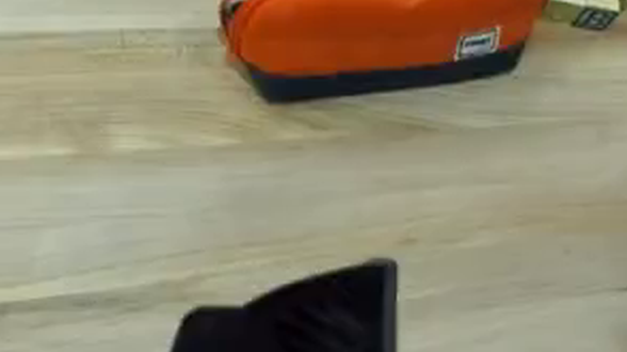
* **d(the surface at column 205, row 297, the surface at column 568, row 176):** 28.4 centimetres.
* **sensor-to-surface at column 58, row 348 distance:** 47.6 centimetres.
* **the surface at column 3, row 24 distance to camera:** 55.1 centimetres.
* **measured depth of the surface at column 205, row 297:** 50.1 centimetres.
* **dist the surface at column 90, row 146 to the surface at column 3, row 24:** 10.5 centimetres.
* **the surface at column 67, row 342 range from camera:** 47.9 centimetres.
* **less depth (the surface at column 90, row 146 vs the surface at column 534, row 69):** The surface at column 90, row 146.
